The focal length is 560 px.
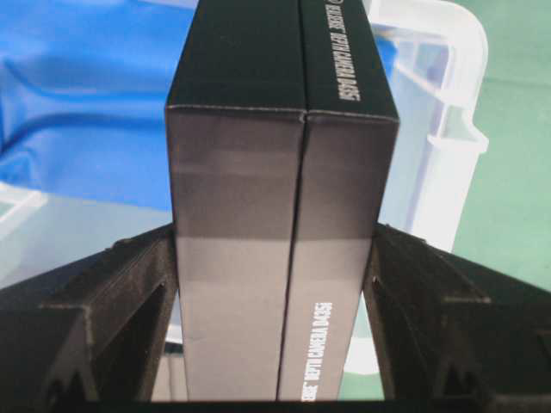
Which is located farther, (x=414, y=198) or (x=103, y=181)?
(x=103, y=181)

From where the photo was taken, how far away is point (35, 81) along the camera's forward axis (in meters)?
0.41

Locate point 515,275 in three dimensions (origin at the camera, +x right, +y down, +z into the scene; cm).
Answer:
(18.8, 4.8, 43.7)

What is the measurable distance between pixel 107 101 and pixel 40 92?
5.1cm

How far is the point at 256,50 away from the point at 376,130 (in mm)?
35

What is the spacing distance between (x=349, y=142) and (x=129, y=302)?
0.06 m

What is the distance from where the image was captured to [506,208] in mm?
419

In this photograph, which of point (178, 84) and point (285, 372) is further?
point (285, 372)

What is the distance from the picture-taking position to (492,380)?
7.8 centimetres

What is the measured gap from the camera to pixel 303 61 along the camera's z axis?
0.12 metres

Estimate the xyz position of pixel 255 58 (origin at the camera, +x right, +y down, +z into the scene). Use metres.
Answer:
(-0.004, -0.034, 0.123)

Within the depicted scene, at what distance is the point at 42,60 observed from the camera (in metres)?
0.40

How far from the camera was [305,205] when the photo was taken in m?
0.12

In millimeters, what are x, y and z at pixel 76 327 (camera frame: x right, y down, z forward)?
(-31, 18, 88)

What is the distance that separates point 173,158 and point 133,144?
0.31 meters

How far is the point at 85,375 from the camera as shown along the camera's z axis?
0.10m

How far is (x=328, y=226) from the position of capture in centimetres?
12.9

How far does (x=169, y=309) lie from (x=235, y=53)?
67 mm

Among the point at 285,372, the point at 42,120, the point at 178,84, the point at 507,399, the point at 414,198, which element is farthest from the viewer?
the point at 42,120

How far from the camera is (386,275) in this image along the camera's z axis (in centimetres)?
12.5

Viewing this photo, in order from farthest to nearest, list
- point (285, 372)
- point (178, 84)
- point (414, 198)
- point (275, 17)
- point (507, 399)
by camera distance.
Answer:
point (414, 198) → point (285, 372) → point (275, 17) → point (178, 84) → point (507, 399)

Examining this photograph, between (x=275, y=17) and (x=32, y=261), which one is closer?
(x=275, y=17)
